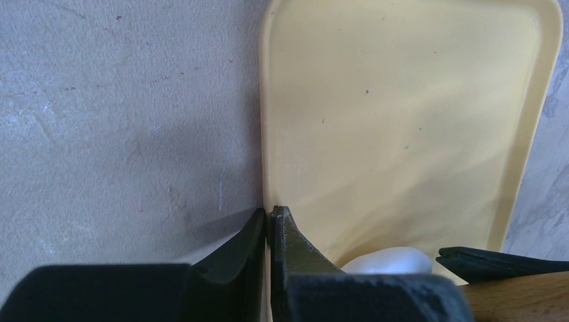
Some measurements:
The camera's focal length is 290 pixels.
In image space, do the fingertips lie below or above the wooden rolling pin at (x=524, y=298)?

above

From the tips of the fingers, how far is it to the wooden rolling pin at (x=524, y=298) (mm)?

117 mm

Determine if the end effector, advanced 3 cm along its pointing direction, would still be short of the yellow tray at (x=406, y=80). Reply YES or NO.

YES

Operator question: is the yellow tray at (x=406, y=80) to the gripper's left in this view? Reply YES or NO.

NO

